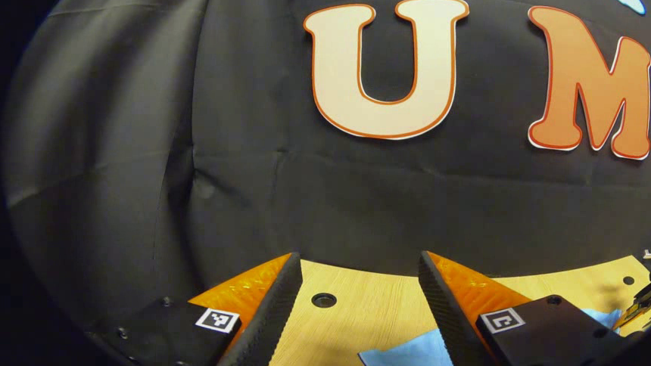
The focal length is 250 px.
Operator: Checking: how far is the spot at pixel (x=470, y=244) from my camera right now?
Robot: 44.9 centimeters
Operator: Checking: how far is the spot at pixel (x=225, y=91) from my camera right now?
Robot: 49.5 centimeters
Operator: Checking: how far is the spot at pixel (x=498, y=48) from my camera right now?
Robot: 27.4 centimeters
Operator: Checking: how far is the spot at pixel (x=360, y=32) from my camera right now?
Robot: 39.1 centimeters
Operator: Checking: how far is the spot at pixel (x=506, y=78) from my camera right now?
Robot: 29.1 centimeters
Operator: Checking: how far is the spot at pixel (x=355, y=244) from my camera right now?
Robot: 57.5 centimeters
